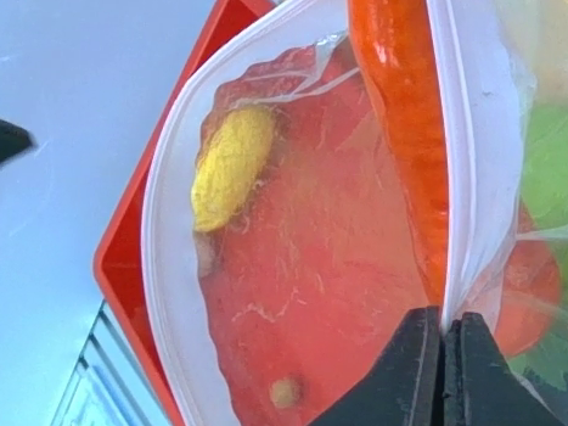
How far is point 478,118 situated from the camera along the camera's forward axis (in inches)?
5.45

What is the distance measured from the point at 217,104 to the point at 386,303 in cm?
6.6

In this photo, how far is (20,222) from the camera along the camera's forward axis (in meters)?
0.773

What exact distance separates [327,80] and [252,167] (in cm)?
2.8

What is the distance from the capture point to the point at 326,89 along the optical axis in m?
0.193

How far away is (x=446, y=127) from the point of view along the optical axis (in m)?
0.140

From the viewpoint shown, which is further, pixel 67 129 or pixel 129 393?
pixel 129 393

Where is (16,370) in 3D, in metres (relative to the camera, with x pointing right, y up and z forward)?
(-0.265, -0.162, 0.864)

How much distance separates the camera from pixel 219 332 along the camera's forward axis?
19.4 centimetres

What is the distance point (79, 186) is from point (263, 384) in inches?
24.58

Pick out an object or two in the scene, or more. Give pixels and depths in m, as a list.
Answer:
- zipper (489, 90): 0.140 m

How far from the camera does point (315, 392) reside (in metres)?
0.181

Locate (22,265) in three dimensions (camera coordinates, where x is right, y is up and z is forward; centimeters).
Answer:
(-24.0, -5.1, 80.1)

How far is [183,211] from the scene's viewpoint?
0.204 metres

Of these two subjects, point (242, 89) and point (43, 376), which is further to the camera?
point (43, 376)

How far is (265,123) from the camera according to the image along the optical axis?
19.8cm

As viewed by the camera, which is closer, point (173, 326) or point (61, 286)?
point (173, 326)

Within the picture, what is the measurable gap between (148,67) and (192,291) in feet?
1.888
